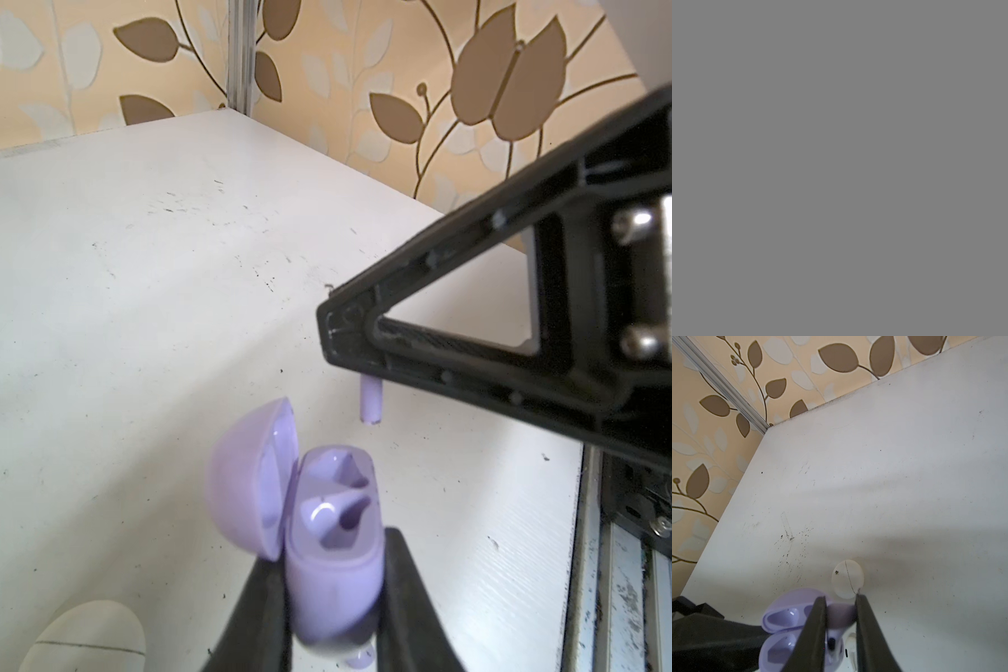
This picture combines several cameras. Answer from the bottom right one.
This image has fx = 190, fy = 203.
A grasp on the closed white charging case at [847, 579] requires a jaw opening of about five centimetres.
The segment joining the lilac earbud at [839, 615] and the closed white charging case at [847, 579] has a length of eighteen centimetres.
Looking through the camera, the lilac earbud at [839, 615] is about nine centimetres away.
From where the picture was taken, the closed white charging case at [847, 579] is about twenty-six centimetres away.
